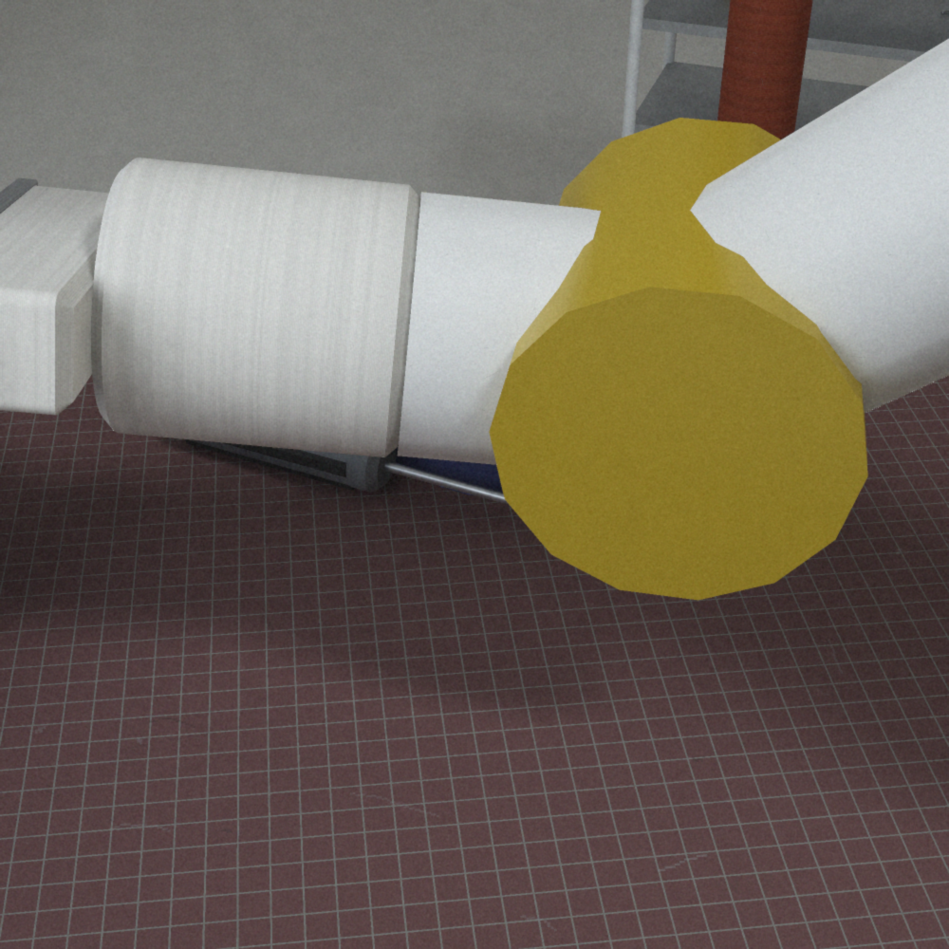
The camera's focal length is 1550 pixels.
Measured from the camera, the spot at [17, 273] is thirty-four centimetres away.
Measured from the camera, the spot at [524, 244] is thirty-six centimetres away.
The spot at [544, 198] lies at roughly two hundred seventy-two centimetres from the camera.
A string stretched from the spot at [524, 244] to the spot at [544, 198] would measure two hundred forty-one centimetres.
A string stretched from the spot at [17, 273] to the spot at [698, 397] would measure fifteen centimetres.
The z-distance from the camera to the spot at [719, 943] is thirty-seven centimetres.
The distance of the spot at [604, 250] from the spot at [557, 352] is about three centimetres.
